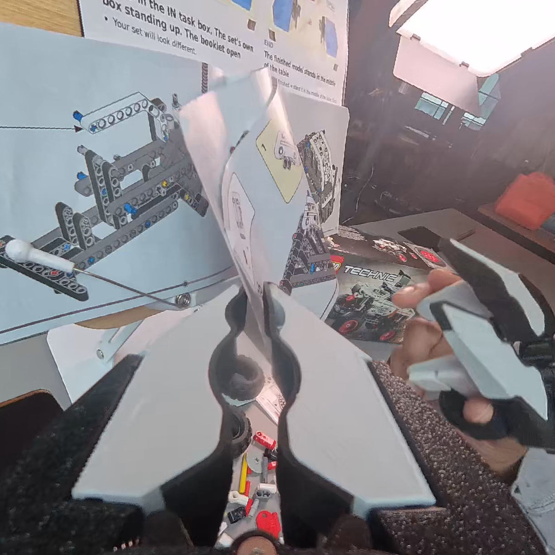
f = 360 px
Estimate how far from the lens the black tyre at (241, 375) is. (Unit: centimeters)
Approximately 38.6 cm.

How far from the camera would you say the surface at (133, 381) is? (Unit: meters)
It's about 0.083 m away.

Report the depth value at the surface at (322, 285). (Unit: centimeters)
Roughly 26.1 cm.

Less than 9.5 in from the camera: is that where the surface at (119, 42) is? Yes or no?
yes

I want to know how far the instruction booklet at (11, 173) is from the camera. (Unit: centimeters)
That's 15.6 cm.

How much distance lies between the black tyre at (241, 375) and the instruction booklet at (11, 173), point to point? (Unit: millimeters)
Estimated: 287 mm.

